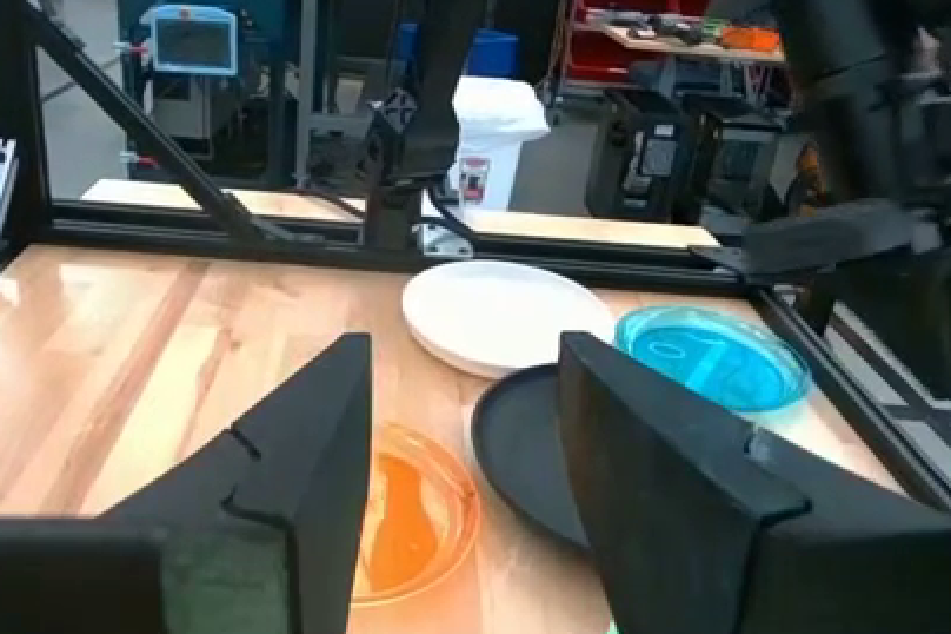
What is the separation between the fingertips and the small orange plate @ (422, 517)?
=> 38.4 cm
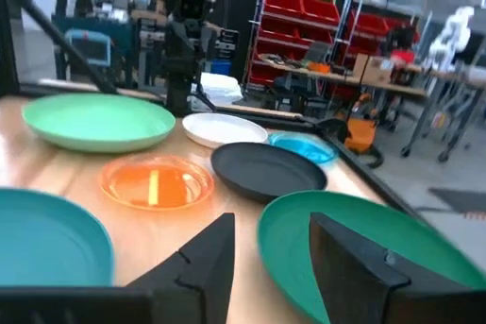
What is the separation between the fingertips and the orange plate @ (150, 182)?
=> 36.1 cm
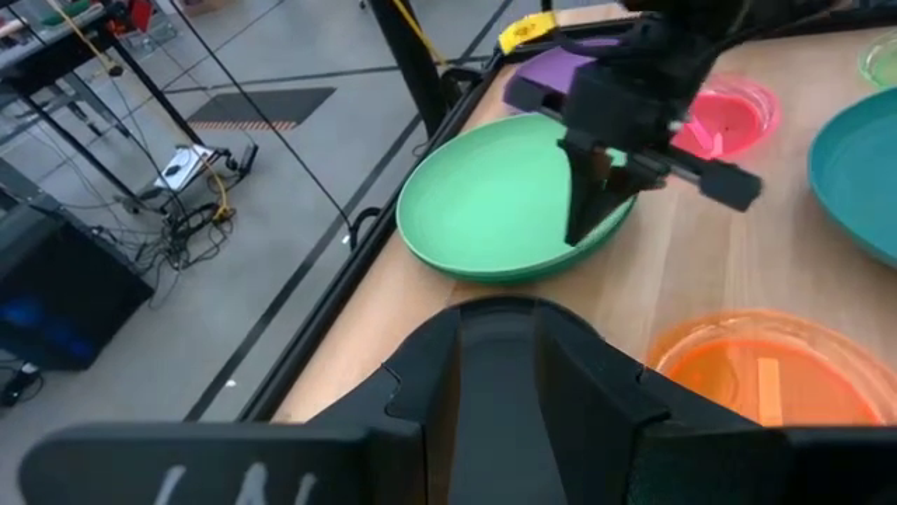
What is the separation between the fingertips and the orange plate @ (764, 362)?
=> 30.1 cm
